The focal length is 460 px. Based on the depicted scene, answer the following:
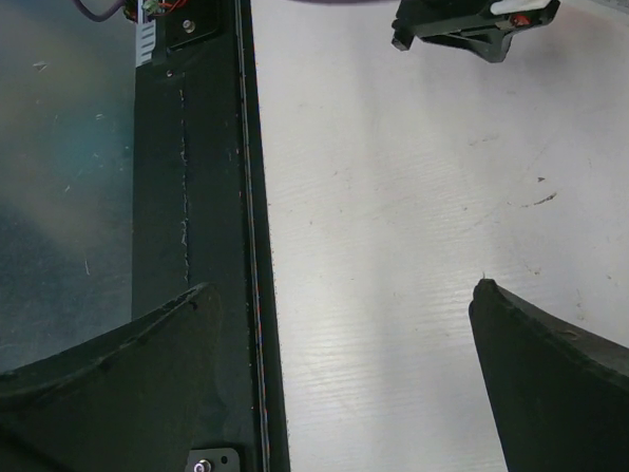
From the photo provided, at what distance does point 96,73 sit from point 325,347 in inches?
17.08

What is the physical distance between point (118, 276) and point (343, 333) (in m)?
0.250

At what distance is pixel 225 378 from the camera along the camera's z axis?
0.406 m

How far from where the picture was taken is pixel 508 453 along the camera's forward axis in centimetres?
11.3

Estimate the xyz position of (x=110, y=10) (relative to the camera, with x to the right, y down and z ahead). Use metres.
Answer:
(-0.249, -0.277, 0.577)

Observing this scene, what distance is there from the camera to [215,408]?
0.403 meters

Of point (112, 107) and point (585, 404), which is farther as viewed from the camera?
point (112, 107)

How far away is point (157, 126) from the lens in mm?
502

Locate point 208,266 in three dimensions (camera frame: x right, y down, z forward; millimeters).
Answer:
(-99, 29, 438)

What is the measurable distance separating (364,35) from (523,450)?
1.323 ft

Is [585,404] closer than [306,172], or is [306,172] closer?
[585,404]

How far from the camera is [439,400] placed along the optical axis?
1.088 ft

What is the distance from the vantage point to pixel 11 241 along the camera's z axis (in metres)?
0.555

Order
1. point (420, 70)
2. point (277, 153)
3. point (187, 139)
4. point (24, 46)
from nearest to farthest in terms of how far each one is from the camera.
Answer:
1. point (420, 70)
2. point (277, 153)
3. point (187, 139)
4. point (24, 46)

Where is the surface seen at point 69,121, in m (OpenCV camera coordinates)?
(-0.290, -0.135, 0.562)

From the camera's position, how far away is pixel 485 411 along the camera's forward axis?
318 millimetres

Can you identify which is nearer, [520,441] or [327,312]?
[520,441]

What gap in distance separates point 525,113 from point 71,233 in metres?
0.475

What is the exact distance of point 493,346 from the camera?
0.124 m

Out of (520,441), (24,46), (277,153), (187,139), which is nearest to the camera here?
(520,441)

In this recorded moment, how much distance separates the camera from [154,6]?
538 mm

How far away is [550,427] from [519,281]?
0.261 metres

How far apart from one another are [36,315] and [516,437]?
1.759 feet
